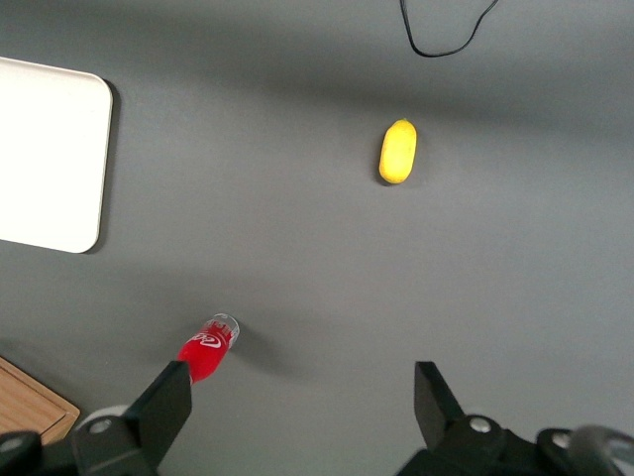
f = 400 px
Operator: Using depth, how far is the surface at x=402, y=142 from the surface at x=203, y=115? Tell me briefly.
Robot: Approximately 28.1cm.
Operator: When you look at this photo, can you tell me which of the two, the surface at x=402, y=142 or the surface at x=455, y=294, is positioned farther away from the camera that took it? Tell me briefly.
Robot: It would be the surface at x=455, y=294.
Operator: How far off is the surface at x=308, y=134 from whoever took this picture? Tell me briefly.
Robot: Its depth is about 55.8cm.
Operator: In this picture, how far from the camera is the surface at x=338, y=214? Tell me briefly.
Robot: Roughly 57.4cm from the viewpoint.
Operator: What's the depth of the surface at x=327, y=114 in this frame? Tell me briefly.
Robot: It's about 55.4cm away.
